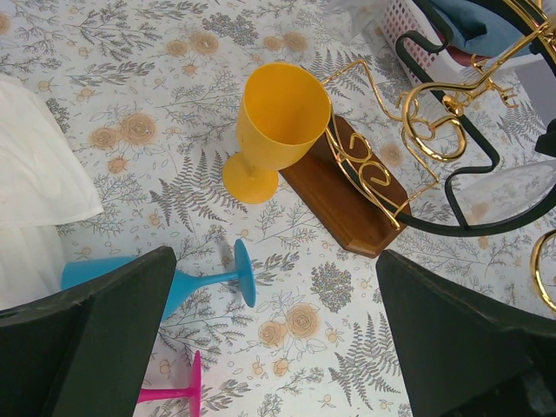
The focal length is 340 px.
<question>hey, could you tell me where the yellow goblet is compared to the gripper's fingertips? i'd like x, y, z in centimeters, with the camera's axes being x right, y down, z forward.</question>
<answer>[0.8, -12.2, 19.2]</answer>
